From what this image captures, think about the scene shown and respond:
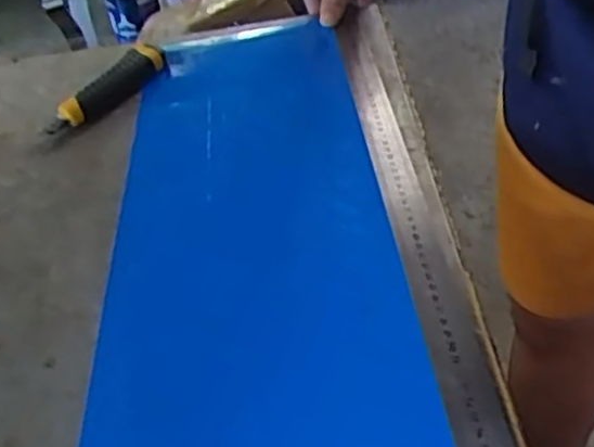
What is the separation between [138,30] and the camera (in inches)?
40.39

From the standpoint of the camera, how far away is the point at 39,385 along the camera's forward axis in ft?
1.540

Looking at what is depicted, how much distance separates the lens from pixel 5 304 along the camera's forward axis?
52.6 cm

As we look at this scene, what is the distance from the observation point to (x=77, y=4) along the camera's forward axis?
115.2 centimetres

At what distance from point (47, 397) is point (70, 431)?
0.128 ft

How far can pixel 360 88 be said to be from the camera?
693mm

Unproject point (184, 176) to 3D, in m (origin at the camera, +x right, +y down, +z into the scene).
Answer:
(-0.088, -0.037, 0.632)

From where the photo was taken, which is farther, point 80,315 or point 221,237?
point 221,237

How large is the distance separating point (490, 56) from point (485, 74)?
0.251 feet

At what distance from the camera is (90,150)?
67.3 centimetres

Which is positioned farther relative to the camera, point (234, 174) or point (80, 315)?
point (234, 174)

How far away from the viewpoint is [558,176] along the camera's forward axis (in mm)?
630

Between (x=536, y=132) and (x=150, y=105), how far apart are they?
0.336 metres

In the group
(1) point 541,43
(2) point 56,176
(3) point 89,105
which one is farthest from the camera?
(3) point 89,105

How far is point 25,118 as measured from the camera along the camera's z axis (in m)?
0.743

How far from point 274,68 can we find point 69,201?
26.8 centimetres

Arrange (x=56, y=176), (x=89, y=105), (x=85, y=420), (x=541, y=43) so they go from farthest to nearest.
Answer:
(x=89, y=105) → (x=56, y=176) → (x=541, y=43) → (x=85, y=420)

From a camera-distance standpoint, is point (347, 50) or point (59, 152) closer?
point (59, 152)

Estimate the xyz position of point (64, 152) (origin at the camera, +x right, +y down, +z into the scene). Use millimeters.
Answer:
(-194, -59, 676)

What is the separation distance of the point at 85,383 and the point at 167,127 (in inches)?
11.52

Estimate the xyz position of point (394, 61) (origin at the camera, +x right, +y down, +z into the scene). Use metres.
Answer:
(0.089, -0.149, 0.734)

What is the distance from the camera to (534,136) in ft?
2.098

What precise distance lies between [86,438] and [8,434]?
0.142 ft
